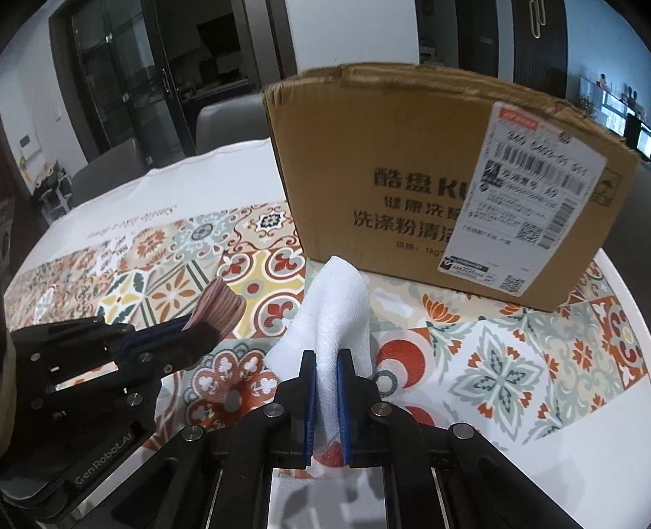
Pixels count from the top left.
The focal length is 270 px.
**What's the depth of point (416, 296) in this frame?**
About 19.5 cm

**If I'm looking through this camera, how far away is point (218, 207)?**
About 33.6 cm

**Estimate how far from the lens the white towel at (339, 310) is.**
About 12.5 cm

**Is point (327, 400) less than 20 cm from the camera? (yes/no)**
Yes

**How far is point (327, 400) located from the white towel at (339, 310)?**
About 4.3 cm

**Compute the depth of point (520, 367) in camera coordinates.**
About 13.9 cm

